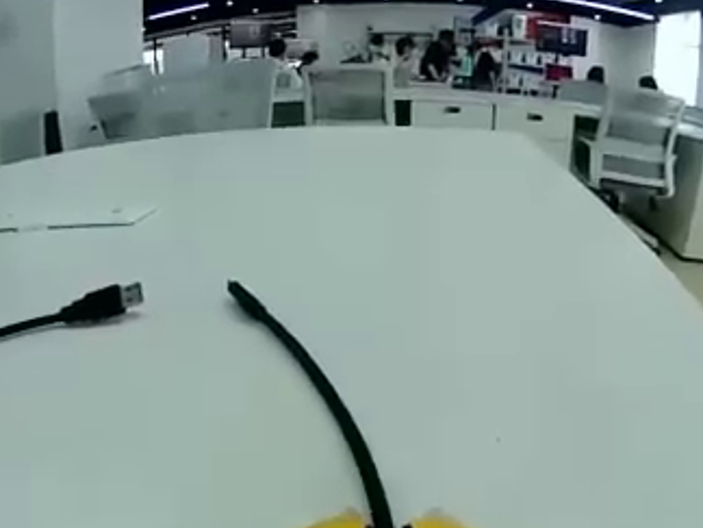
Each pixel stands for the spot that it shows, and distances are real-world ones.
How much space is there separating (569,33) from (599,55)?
1860 millimetres

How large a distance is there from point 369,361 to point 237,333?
2.73 inches

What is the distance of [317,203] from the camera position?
16.14 inches

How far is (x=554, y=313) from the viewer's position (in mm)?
226

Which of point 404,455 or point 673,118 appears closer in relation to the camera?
point 404,455

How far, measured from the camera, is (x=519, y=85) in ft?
16.607

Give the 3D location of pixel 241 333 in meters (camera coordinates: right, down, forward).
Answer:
(-0.055, 0.034, 0.219)

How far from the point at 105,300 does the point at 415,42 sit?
6460 mm

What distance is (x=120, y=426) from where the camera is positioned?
158mm

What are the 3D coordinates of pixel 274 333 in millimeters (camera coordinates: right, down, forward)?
(-37, 33, 216)

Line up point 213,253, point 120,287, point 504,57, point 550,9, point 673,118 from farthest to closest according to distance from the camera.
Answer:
point 550,9 > point 504,57 > point 673,118 > point 213,253 > point 120,287

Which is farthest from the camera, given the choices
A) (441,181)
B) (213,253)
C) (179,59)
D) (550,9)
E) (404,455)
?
(550,9)

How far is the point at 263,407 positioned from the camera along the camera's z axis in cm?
17.0

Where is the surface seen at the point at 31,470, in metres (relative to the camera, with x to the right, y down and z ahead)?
(-0.128, 0.077, 0.132)

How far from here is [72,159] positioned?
0.853m

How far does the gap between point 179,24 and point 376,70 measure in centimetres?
550.0

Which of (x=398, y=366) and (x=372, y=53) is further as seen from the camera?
(x=372, y=53)

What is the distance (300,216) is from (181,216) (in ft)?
0.379

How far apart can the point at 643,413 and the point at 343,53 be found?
662.1 cm

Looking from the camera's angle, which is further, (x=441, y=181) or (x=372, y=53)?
(x=372, y=53)

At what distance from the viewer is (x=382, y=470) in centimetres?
14.0

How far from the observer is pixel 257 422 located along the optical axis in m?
0.163

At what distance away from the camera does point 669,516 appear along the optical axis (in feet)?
0.345
